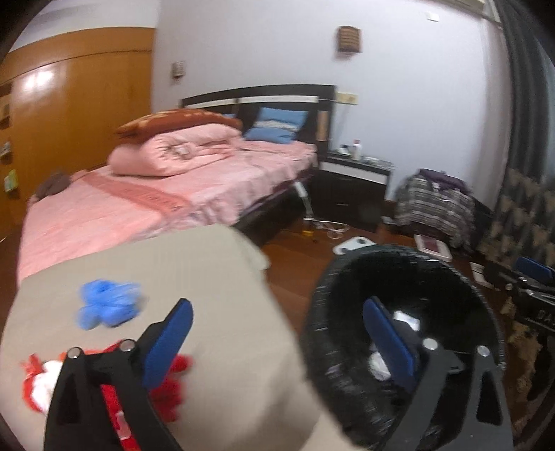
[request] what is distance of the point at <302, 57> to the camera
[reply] 4.8 feet
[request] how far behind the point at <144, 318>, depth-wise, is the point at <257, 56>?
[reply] 4.6 feet
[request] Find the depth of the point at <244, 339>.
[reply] 0.8 feet
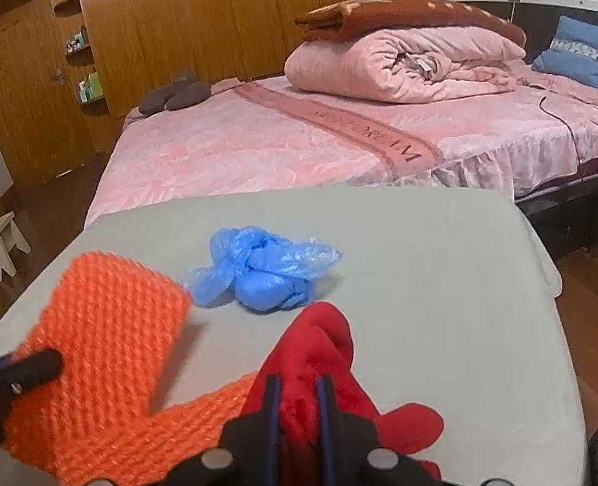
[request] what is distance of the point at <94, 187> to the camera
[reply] 8.3 feet
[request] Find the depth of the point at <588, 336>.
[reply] 2.5 feet
